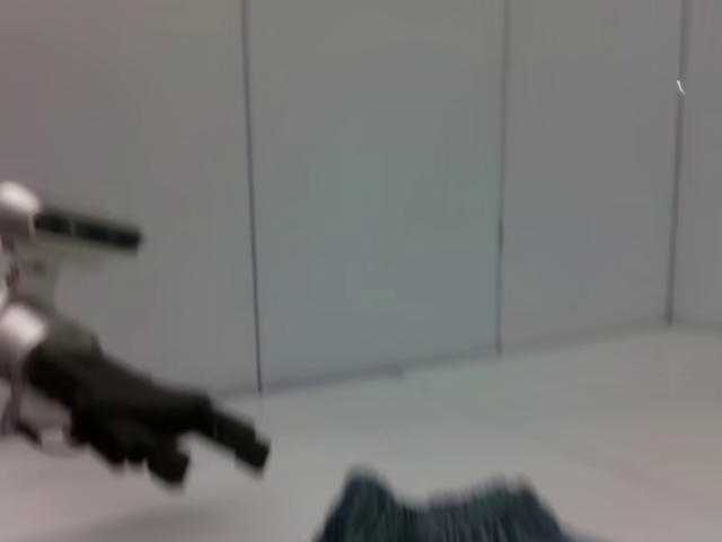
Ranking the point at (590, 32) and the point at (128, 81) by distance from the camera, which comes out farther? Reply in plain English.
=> Farther: the point at (590, 32)
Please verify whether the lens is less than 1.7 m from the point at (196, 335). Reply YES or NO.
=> YES
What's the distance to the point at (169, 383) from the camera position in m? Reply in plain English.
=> 0.824 m, roughly.
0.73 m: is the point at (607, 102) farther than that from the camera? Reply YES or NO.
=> YES
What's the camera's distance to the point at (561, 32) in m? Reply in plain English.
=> Its depth is about 1.005 m.
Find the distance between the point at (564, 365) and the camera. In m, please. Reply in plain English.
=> 0.934 m from the camera.
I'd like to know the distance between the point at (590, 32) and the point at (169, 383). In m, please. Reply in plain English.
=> It's about 0.781 m.
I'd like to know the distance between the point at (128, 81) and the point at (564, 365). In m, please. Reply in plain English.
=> It comes to 0.651 m.
